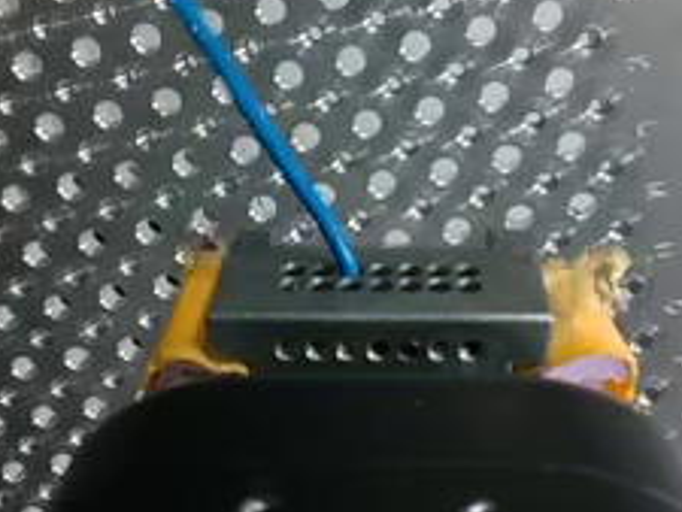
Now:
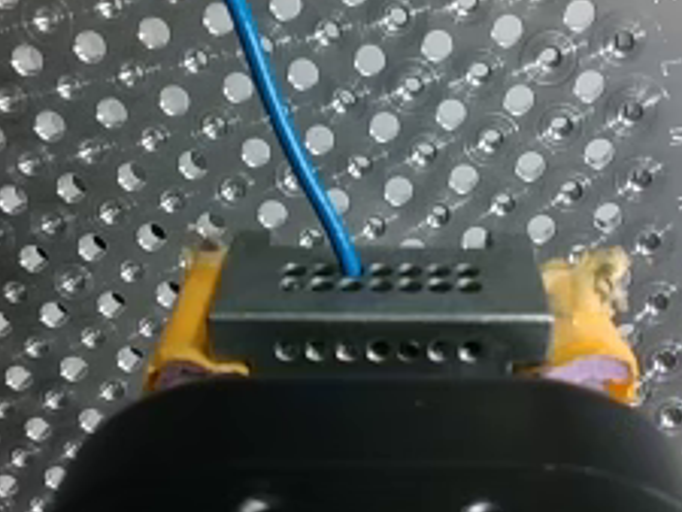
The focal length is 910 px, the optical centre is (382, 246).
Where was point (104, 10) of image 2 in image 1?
[98, 17]
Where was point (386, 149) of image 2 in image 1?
[369, 146]
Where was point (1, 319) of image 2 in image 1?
[7, 312]
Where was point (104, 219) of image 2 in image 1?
[103, 215]
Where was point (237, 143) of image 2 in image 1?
[227, 142]
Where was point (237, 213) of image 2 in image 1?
[229, 207]
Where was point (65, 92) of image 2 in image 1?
[63, 95]
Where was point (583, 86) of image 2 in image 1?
[556, 82]
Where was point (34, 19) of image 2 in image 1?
[33, 27]
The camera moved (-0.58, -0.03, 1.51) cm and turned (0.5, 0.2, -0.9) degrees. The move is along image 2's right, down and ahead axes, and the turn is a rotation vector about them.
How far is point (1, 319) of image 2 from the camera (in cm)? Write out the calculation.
In image 1: (7, 312)
Lens distortion: small
Corrected for the turn = (7, 312) rotated by (-0.5, -0.2, 0.9) degrees = (2, 314)
Disparity in y = 314 - 319 = -5 px, too small to triangulate
Depth by eye: about 30.4 cm
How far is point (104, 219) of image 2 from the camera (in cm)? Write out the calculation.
In image 1: (103, 215)
Lens distortion: small
Corrected for the turn = (103, 215) rotated by (-0.5, -0.2, 0.9) degrees = (100, 219)
Disparity in x = 100 - 104 = -4 px, too small to triangulate
Depth by eye: about 28.8 cm
